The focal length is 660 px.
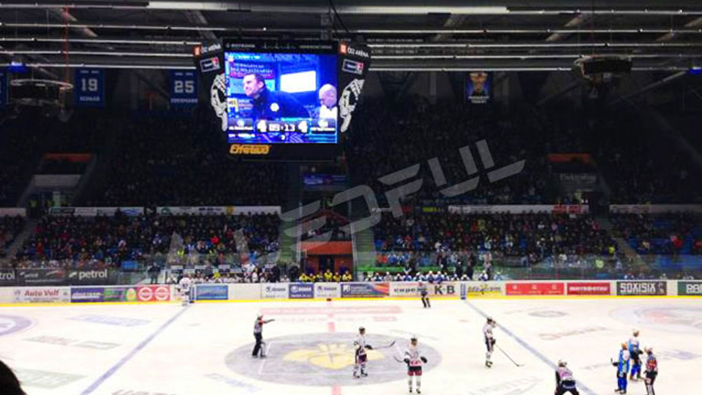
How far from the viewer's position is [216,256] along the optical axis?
107 ft

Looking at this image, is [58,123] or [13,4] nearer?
[13,4]

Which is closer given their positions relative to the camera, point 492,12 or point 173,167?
point 492,12

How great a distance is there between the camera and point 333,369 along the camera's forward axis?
1827cm

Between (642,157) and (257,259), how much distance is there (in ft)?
96.1

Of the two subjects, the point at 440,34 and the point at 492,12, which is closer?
the point at 492,12

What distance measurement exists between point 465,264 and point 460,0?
56.0ft

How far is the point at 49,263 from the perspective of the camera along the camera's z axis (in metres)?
30.6

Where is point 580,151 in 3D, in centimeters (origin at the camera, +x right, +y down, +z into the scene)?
(1670, -337, 4775)

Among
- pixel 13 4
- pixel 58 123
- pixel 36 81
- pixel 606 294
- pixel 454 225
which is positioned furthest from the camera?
pixel 58 123

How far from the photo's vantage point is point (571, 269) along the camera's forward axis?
31938 mm

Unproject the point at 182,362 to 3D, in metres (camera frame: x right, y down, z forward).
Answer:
(-4.93, 4.82, 19.23)

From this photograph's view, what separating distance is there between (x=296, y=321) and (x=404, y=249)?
39.0 feet

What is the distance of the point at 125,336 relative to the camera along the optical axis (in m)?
22.9

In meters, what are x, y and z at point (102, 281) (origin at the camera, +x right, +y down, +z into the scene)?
(-11.57, 3.94, 30.66)

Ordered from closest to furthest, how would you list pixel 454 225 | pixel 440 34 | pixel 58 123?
pixel 440 34, pixel 454 225, pixel 58 123

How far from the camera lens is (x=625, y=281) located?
31766 millimetres

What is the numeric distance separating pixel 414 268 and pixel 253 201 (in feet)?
41.8

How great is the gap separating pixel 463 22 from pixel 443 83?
2783 cm

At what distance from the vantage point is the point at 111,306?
29391 mm

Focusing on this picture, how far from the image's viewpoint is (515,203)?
136 feet

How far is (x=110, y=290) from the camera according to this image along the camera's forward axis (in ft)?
99.5

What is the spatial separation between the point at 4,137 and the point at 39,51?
25.0 m
